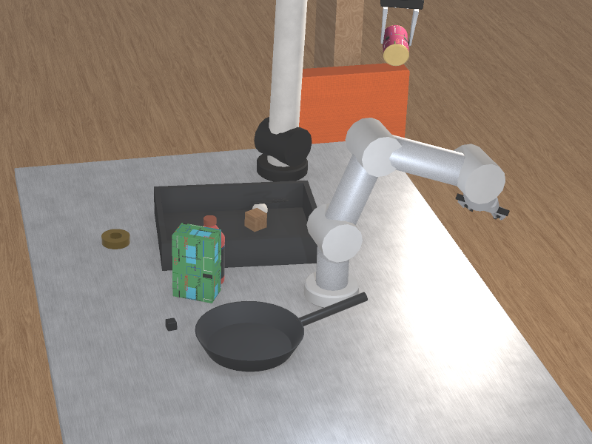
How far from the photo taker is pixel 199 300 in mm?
3253

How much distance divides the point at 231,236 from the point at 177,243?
0.345 meters

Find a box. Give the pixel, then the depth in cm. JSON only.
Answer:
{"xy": [196, 263], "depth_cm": 320.7}

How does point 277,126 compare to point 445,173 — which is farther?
point 277,126

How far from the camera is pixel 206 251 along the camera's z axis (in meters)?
3.185

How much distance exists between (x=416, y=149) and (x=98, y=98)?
3519 millimetres

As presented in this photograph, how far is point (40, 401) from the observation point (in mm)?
4343

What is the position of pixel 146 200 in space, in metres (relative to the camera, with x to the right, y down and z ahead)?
(-0.394, -0.055, 3.684)

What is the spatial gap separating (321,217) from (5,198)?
8.562 feet

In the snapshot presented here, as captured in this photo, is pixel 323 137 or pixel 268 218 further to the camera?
pixel 323 137

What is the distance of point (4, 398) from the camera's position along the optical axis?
171.29 inches

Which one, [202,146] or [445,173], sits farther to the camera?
[202,146]

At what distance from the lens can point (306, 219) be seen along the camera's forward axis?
11.849 ft

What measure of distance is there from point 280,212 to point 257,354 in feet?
2.170

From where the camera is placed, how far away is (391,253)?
137.04 inches

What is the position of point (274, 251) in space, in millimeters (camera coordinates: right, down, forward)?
(-51, 71, 3392)

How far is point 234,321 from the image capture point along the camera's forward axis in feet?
10.389

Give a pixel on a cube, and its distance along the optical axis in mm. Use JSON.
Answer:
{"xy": [255, 220], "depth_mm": 3534}

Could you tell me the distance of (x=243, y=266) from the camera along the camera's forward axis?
3398 millimetres
